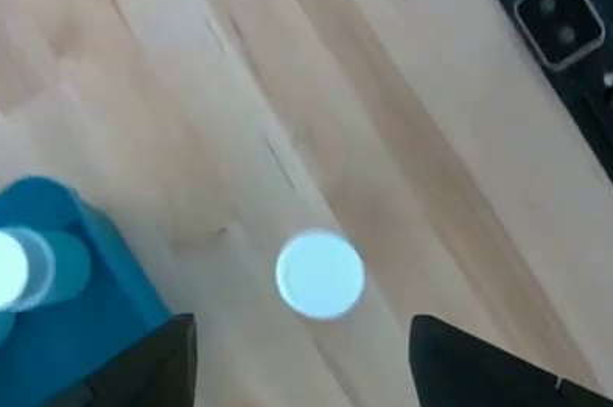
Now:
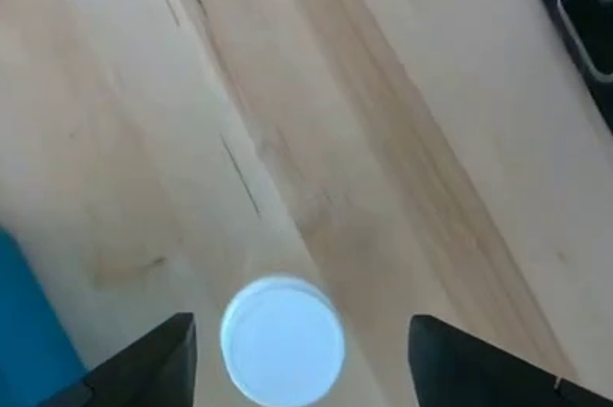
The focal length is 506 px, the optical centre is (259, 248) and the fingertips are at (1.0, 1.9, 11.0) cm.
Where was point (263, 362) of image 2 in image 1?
[308, 284]
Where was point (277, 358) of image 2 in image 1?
[318, 282]
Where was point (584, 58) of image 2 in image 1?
[539, 53]
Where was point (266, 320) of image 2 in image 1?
[310, 257]
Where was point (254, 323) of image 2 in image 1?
[301, 260]
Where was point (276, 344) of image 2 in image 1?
[316, 273]
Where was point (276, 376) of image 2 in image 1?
[316, 292]
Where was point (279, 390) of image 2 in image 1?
[317, 304]
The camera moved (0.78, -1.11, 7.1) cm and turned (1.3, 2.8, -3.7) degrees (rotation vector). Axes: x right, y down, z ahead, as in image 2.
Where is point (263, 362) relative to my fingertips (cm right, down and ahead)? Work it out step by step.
In image 1: (308, 284)
Lens distortion: small
Corrected for the turn = (308, 284) rotated by (-1.3, -2.8, 3.7) degrees = (280, 298)
Parallax in y = 298 - 362 = -64 px
Pixels from centre = 298 - 248 = 50 px
Depth = (focal length * move down - pixels from centre * move ahead) / parallax = (506 * (-1.11) - 50 * 7.1) / (-64) = (-561.66 - 355) / (-64) = -916.66 / (-64) = 14.3 cm
Right of the camera = (x - centre x) * depth / focal length = (263 - 259) * 14.3 / 506 = 0.1 cm
Down from the camera = (y - centre y) * depth / focal length = (362 - 248) * 14.3 / 506 = 3.2 cm
Offset = (right, down, depth) - fingertips = (0.1, 3.2, 14.3) - (1.0, 1.9, 11.0) = (-0.9, 1.3, 3.3) cm
Is that point where the fingertips would close? no
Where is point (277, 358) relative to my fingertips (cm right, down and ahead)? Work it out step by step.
In image 1: (318, 282)
Lens distortion: small
Corrected for the turn = (318, 282) rotated by (-1.3, -2.8, 3.7) degrees = (290, 296)
Parallax in y = 296 - 358 = -62 px
Pixels from centre = 296 - 248 = 48 px
Depth = (focal length * move down - pixels from centre * move ahead) / parallax = (506 * (-1.11) - 48 * 7.1) / (-62) = (-561.66 - 340.8) / (-62) = -902.46 / (-62) = 14.6 cm
Right of the camera = (x - centre x) * depth / focal length = (277 - 259) * 14.6 / 506 = 0.5 cm
Down from the camera = (y - centre y) * depth / focal length = (358 - 248) * 14.6 / 506 = 3.2 cm
Offset = (right, down, depth) - fingertips = (0.5, 3.2, 14.6) - (1.0, 1.9, 11.0) = (-0.5, 1.3, 3.6) cm
Is that point where the fingertips would close? no
